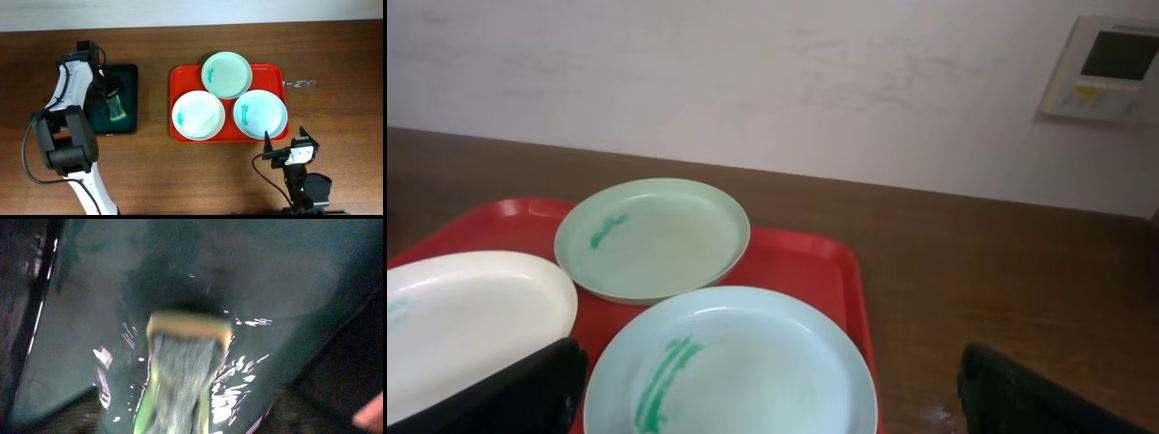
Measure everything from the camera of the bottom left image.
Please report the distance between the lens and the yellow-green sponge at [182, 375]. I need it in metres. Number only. 0.101
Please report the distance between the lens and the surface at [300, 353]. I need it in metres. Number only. 0.135
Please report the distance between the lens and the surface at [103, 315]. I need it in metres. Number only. 0.112
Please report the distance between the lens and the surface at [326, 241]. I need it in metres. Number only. 0.105
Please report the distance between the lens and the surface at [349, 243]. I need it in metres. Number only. 0.106
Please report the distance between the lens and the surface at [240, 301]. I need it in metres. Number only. 0.115
